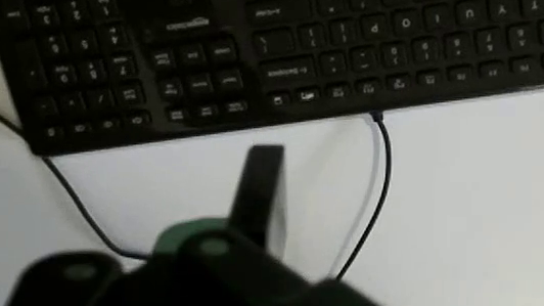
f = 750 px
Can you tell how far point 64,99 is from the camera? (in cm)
~48.7 centimetres
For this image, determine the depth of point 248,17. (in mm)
~446 millimetres
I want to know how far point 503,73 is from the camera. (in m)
~0.439 metres
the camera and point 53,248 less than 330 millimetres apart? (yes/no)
No
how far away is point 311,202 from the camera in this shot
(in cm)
~52.4 centimetres
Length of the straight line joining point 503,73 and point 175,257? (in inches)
~14.3 inches
